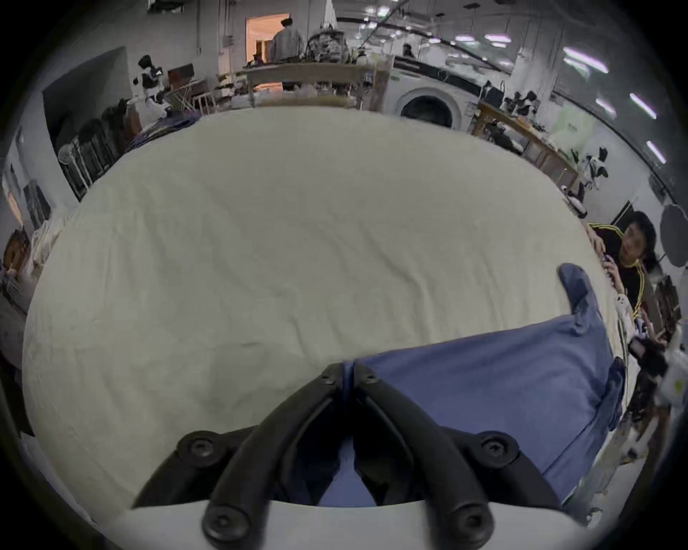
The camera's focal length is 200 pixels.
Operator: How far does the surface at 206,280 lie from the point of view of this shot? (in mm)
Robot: The surface at 206,280 sits about 172 mm away.
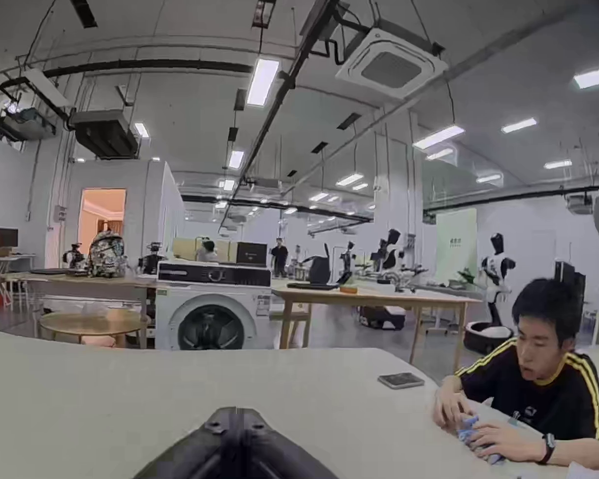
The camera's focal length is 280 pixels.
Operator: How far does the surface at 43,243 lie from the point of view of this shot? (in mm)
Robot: The surface at 43,243 sits about 4064 mm away.
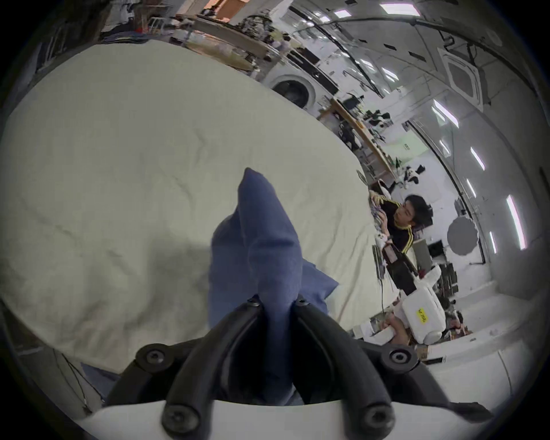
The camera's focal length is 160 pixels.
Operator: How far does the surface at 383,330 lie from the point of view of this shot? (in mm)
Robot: The surface at 383,330 sits about 246 mm away.
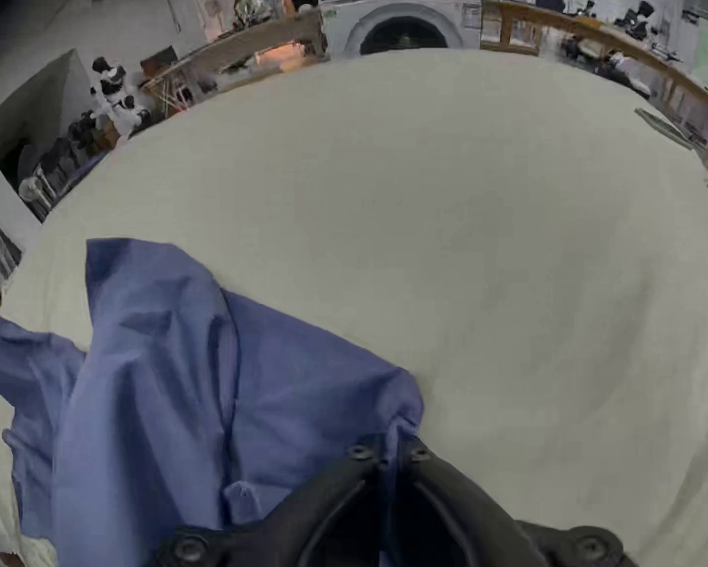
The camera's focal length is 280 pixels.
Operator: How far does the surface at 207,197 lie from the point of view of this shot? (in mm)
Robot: The surface at 207,197 sits about 249 mm away.
